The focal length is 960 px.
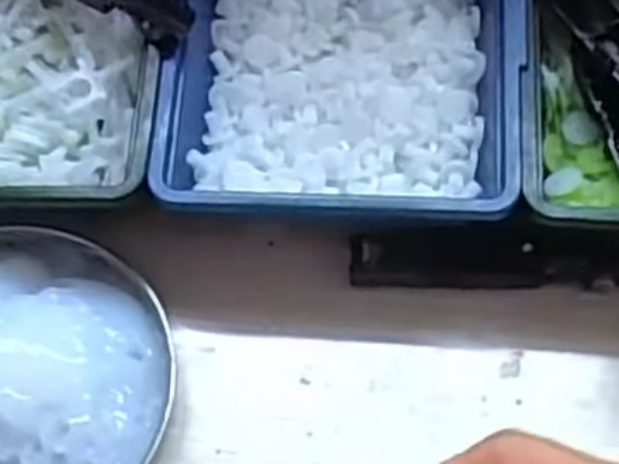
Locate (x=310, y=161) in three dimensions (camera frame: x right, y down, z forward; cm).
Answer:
(0.1, -2.9, 40.8)

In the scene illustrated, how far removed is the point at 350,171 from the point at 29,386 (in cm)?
15.4

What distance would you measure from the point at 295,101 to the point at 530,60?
103 mm

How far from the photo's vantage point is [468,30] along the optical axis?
0.427 m

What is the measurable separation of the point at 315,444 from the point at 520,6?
199 millimetres

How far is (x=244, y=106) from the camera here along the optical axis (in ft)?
1.396

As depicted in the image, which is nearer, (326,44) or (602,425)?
(602,425)

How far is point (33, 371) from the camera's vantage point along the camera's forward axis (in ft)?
1.206

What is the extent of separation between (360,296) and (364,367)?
32mm

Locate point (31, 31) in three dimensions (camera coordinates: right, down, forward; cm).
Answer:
(-12.3, -8.9, 43.4)

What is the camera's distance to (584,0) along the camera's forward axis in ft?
1.389

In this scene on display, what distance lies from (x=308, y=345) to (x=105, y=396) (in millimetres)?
85

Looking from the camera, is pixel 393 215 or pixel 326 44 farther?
pixel 326 44

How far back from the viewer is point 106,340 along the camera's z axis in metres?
0.386

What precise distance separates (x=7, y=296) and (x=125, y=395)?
0.066 metres

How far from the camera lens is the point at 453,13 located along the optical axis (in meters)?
0.432

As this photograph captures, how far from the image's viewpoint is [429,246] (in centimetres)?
40.6

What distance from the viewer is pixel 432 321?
0.411 meters

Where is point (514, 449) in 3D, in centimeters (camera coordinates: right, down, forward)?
(5.3, 5.6, 24.7)

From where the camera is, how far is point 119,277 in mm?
409
